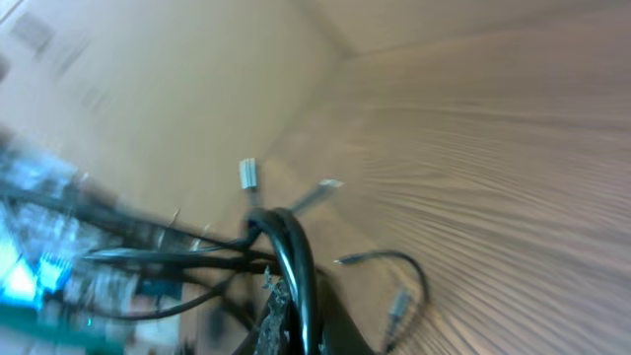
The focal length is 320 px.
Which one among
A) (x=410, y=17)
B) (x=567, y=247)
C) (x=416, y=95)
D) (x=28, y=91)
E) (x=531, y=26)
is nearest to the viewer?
(x=567, y=247)

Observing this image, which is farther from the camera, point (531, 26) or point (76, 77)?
point (76, 77)

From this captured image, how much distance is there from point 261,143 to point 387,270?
2.297ft

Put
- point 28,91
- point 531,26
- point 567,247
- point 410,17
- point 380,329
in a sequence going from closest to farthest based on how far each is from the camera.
point 567,247 → point 380,329 → point 531,26 → point 410,17 → point 28,91

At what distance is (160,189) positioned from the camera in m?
0.909

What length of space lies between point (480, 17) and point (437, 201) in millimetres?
335

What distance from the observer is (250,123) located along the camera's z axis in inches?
37.57

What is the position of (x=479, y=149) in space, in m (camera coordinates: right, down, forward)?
(0.189, -0.030, 0.362)

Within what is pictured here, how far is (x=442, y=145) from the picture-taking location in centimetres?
41.5

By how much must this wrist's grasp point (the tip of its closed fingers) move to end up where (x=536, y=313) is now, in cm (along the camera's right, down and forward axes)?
(16.1, 6.4, 13.3)

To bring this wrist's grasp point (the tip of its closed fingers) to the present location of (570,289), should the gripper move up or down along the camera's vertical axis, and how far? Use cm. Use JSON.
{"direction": "down", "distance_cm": 4.5}

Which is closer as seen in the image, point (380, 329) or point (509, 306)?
point (509, 306)

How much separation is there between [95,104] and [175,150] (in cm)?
22.1

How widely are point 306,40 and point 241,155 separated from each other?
0.391 metres

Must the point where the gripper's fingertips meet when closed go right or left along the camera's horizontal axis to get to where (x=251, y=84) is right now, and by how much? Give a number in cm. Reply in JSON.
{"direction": "left", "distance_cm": 17.7}

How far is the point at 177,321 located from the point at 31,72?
675 mm

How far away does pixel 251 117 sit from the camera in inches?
37.45

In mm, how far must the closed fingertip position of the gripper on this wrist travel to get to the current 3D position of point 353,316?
288

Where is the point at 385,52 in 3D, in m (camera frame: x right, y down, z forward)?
(0.174, -0.300, 0.776)

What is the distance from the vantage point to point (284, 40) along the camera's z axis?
0.925 m

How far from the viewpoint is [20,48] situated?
0.729 m

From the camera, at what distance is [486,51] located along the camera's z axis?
0.467 meters

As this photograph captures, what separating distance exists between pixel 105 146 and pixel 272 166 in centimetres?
43.8

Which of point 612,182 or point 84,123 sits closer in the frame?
point 612,182

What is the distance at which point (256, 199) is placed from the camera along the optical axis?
2.694 feet

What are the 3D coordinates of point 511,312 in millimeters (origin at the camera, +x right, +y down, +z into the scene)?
(150, 103, 241)

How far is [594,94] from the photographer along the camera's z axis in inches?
11.77
